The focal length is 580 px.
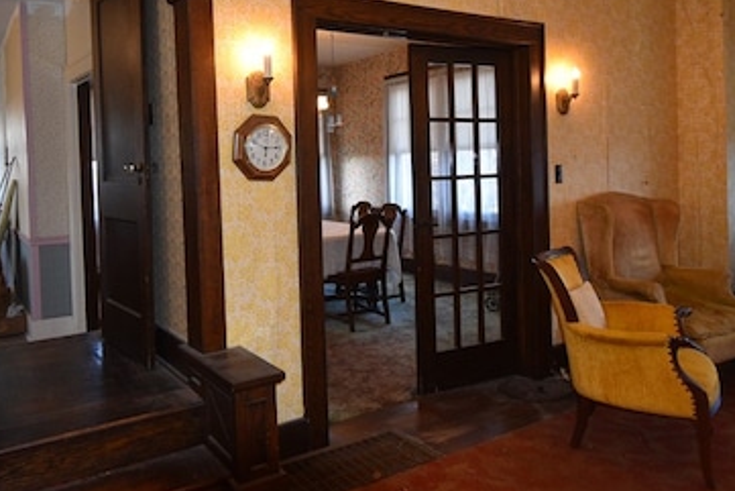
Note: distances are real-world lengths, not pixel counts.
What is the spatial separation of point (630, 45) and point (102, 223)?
4.09 meters

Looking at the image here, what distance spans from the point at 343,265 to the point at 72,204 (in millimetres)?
2515

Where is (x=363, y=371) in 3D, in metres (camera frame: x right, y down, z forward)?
(-0.07, 0.88, 4.35)

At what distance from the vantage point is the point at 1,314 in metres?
4.81

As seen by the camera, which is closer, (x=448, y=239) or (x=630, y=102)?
(x=448, y=239)

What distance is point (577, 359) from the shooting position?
3275 millimetres

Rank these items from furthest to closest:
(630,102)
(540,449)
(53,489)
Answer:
(630,102)
(540,449)
(53,489)

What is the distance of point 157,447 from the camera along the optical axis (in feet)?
8.29

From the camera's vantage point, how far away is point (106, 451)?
237cm

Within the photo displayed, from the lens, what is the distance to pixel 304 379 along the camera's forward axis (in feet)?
10.2

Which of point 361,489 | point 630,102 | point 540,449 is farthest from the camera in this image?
point 630,102

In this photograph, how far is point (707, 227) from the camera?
16.8 feet

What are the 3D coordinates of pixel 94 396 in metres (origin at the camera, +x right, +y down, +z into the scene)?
(-1.29, 0.71, 2.65)

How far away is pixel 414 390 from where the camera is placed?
160 inches

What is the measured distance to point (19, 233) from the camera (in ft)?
16.8

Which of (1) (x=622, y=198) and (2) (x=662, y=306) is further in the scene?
(1) (x=622, y=198)

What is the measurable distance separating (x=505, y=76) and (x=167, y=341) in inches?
110

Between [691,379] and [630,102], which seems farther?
[630,102]

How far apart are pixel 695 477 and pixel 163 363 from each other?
2.60 meters

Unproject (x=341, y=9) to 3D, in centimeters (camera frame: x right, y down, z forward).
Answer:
(-15, -128, 304)

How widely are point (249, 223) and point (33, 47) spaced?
297 centimetres

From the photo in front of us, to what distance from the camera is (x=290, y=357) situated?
3050 millimetres

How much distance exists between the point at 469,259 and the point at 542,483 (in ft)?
4.90
